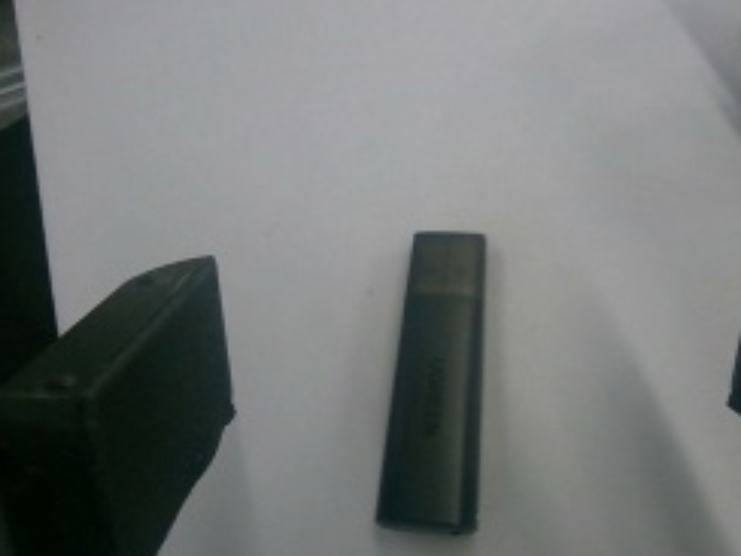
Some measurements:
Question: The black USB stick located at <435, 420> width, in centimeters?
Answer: Roughly 1.6 centimeters.

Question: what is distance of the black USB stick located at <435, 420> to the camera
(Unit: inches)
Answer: 4.8 inches, roughly.

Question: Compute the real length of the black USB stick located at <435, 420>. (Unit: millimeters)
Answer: Estimated 60 millimeters.

